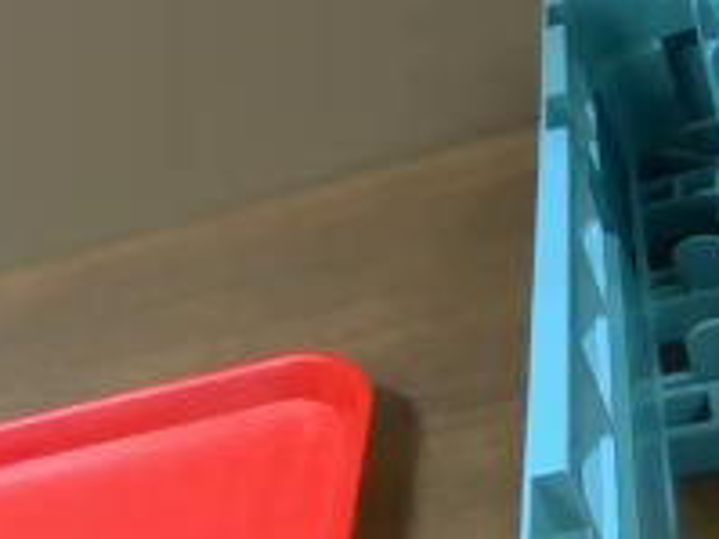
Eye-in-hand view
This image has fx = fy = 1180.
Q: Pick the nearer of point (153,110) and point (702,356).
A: point (702,356)
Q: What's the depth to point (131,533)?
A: 0.444 m
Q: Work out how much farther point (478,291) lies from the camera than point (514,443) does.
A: 0.091 m
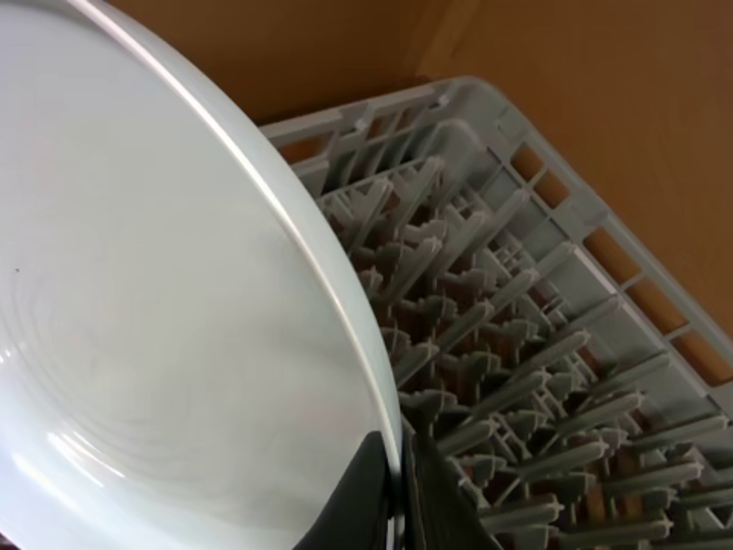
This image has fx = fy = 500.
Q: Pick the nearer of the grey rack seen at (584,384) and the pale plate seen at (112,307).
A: the pale plate
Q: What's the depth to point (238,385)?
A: 0.121 m
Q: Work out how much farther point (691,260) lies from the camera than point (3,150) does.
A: 0.297 m
